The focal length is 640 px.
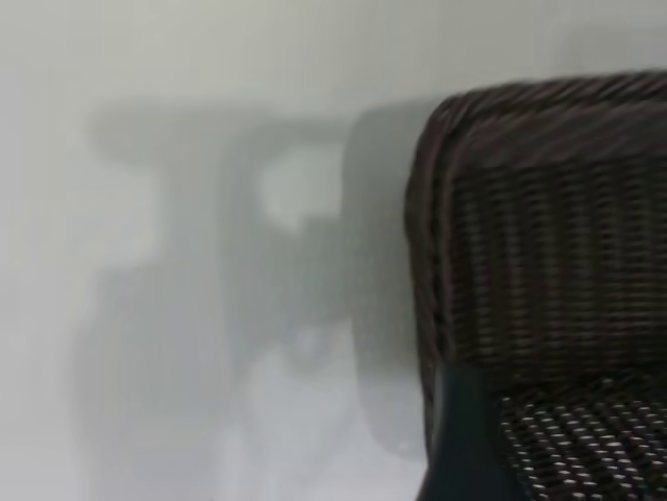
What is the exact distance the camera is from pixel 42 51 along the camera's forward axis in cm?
32.5

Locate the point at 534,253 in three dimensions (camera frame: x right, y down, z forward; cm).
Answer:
(11.1, -0.3, 36.8)

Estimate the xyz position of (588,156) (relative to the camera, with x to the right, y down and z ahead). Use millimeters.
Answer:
(138, -57, 358)

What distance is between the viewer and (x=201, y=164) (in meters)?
0.34

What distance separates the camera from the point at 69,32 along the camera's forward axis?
1.072 feet

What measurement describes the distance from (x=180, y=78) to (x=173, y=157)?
0.04 meters

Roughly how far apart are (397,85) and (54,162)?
188mm

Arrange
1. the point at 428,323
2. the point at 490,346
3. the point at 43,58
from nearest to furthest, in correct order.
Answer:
1. the point at 428,323
2. the point at 43,58
3. the point at 490,346

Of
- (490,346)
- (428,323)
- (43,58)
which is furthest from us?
(490,346)

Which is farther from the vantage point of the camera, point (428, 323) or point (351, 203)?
point (351, 203)

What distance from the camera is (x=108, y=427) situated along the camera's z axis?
0.35 m

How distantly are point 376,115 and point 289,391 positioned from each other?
165mm

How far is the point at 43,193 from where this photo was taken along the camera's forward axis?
33.1cm

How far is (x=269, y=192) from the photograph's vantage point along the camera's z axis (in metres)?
0.35

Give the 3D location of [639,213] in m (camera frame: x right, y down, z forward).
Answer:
(0.173, -0.026, 0.374)

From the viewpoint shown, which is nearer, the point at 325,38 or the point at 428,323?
the point at 428,323

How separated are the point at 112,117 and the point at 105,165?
0.03m

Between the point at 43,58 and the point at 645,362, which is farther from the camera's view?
the point at 645,362

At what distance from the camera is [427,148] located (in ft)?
0.83

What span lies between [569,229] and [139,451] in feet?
0.89

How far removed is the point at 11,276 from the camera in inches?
13.03

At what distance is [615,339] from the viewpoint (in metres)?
0.38
